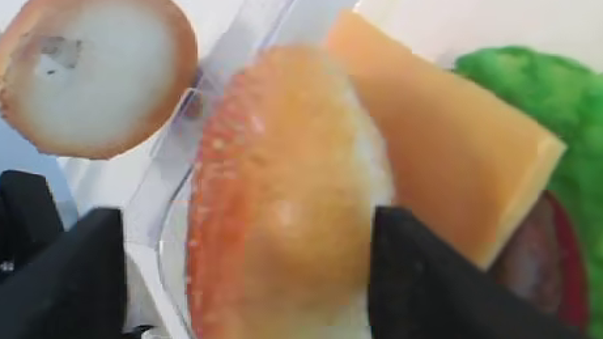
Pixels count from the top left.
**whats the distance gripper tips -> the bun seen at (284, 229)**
8 millimeters

